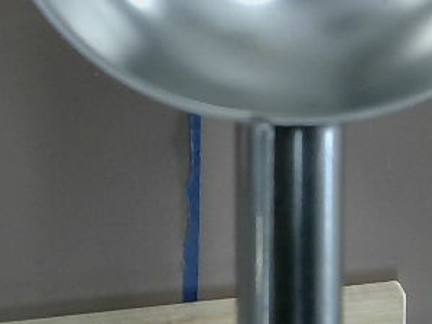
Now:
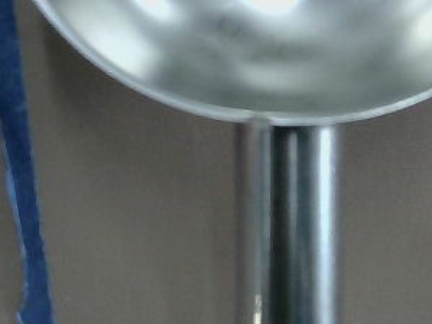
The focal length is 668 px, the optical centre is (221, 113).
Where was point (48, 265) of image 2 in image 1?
[200, 168]
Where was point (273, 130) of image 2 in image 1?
moved
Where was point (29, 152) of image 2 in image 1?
[199, 121]
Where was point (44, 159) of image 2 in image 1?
[205, 124]
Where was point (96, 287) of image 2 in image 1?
[219, 178]
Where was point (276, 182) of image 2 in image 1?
moved
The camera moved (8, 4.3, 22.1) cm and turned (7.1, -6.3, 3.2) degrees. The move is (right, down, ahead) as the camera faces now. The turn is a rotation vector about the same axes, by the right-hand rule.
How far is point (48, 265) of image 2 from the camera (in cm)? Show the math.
Match in image 1: (200, 168)
Lens distortion: small
Without the rotation = (200, 168) rotated by (-7.1, 6.3, -3.2) degrees = (279, 252)
Parallax in x = 279 - 48 = 231 px
Pixels from centre = 279 - 221 = 58 px
Depth = (focal length · move right - pixels from centre · move ahead) / parallax = (668 · 8 - 58 · 22.1) / 231 = (5344 - 1281.8) / 231 = 4062.2 / 231 = 17.6 cm
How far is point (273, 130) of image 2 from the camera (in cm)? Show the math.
Match in image 1: it moved, so can't triangulate
Estimated depth ≈ 11.1 cm
